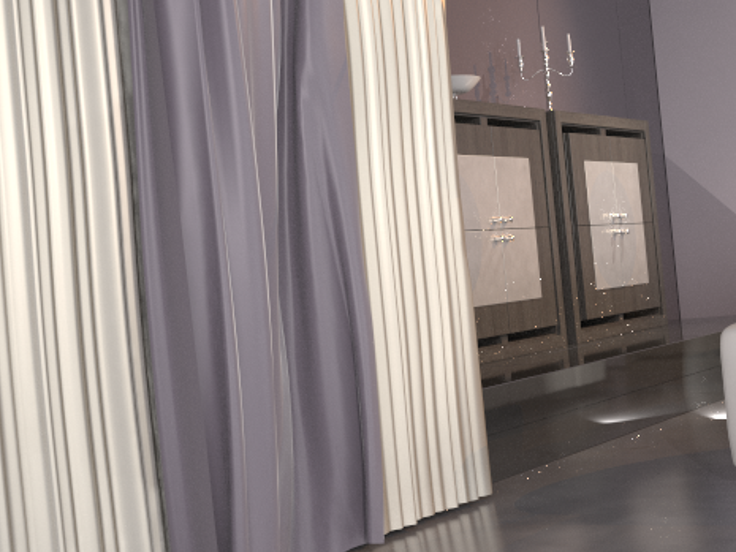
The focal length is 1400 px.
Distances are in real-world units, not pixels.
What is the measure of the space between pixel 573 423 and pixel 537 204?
1435 millimetres

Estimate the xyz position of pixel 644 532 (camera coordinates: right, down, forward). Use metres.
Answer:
(0.67, 0.63, 3.39)

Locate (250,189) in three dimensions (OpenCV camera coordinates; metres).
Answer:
(-0.25, -0.19, 3.04)

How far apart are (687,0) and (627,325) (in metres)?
2.45

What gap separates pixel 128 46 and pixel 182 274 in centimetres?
54

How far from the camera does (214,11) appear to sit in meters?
3.04

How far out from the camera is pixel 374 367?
3.39 m

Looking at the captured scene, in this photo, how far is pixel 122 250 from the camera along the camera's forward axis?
3.01 metres

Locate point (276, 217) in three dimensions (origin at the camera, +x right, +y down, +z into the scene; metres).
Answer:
(-0.20, -0.13, 3.21)

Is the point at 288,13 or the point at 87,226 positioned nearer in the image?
the point at 87,226

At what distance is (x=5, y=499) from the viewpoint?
269cm

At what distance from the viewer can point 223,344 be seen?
296cm

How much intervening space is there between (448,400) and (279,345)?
939 millimetres

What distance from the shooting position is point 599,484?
13.7ft

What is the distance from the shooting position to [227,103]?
303 cm

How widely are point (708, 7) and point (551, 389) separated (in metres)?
4.11

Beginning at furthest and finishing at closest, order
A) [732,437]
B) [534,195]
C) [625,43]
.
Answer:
[625,43]
[534,195]
[732,437]

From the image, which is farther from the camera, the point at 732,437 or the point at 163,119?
the point at 732,437

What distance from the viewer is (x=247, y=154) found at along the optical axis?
3.04 metres

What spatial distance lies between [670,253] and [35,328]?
606 centimetres

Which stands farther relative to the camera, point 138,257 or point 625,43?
point 625,43

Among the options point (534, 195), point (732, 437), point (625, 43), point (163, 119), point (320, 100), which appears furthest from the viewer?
point (625, 43)

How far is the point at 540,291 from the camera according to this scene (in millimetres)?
6059
